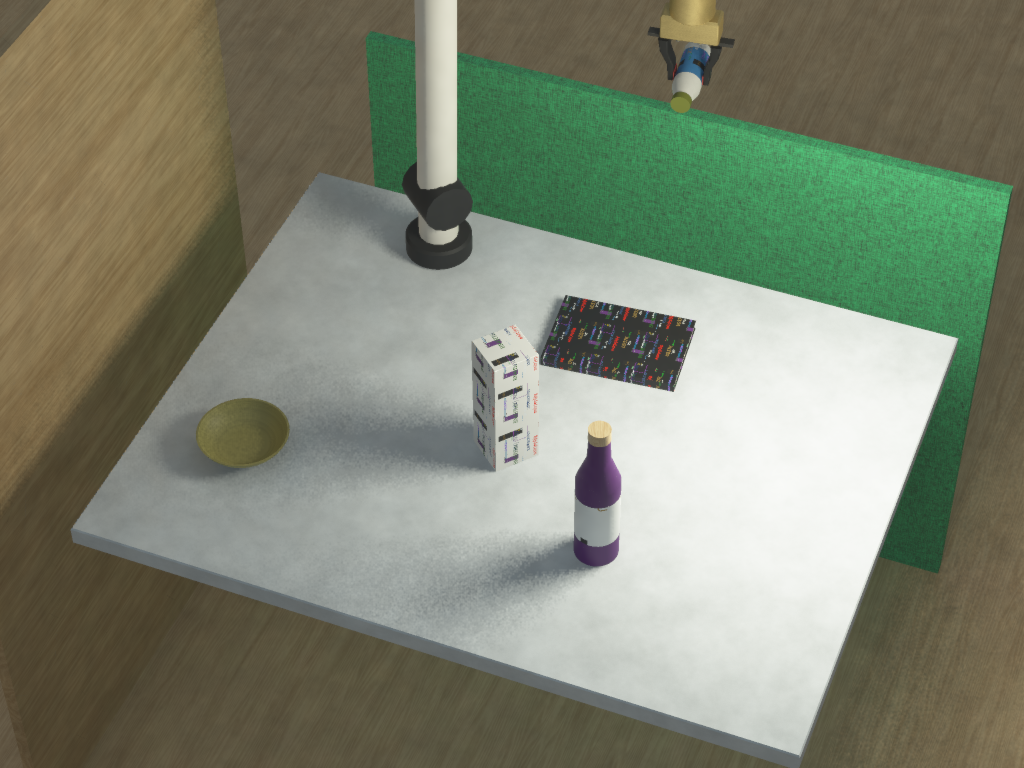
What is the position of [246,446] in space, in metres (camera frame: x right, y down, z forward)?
(-0.366, 0.086, 3.264)

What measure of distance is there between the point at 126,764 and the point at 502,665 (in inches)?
41.29

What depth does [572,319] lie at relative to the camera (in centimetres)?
342.0

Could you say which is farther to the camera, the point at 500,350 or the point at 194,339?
the point at 194,339

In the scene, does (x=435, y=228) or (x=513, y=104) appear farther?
(x=513, y=104)

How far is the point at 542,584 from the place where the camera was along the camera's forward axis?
3.094m

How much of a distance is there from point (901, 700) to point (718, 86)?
1.628m

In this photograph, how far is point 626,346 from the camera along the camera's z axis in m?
3.381

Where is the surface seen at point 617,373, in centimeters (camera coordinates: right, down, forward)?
(14.9, -1.5, 334.5)

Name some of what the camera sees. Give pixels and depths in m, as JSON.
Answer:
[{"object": "box", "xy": [505, 397], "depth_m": 3.140}]

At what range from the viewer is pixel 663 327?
3407 mm

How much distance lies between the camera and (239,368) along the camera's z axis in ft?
11.077

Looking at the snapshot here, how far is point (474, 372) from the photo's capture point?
316.9cm

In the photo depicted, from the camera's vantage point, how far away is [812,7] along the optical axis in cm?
522.6

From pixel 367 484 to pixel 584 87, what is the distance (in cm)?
79.8

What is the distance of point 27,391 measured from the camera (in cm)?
328.6

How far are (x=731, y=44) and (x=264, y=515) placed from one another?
0.990 metres

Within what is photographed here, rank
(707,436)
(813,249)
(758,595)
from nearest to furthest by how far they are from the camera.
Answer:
(758,595) < (707,436) < (813,249)
